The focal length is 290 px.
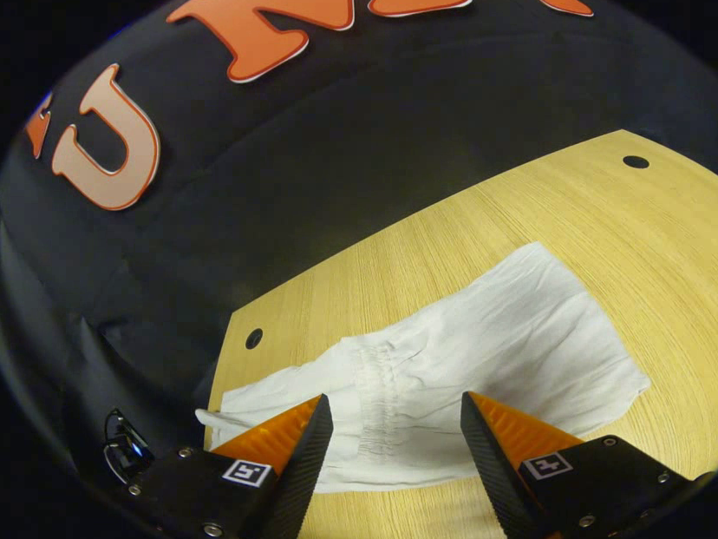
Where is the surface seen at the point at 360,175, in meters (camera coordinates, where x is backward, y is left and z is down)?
(-0.411, 0.000, -0.165)

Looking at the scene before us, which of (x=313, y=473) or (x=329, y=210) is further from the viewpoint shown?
(x=329, y=210)

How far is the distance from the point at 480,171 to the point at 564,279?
0.299 m

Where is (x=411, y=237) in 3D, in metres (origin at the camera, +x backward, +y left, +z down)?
(-0.471, -0.090, -0.063)

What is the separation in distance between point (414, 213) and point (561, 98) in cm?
38.7

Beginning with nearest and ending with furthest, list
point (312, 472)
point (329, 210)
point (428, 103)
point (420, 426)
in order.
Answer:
point (312, 472) < point (420, 426) < point (428, 103) < point (329, 210)

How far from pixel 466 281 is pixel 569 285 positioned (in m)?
0.143

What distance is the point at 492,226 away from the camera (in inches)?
14.65

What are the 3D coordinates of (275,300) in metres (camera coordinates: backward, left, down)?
(-0.583, 0.183, 0.075)

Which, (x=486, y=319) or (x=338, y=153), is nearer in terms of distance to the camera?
(x=486, y=319)

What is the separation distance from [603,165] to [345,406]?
585mm

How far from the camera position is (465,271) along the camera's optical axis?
0.348 m

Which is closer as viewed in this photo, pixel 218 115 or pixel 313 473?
pixel 313 473

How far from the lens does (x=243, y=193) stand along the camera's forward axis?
40.3cm

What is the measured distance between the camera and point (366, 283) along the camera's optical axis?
1.492 ft

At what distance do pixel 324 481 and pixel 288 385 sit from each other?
17.5cm

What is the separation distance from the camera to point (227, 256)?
0.499m

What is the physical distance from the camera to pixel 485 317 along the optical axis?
248 mm

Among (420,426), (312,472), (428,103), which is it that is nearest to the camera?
(312,472)

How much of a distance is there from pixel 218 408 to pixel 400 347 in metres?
0.394

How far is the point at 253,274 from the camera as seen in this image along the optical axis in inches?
21.90

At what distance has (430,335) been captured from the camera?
29.0 centimetres

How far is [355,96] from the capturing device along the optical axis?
0.305m
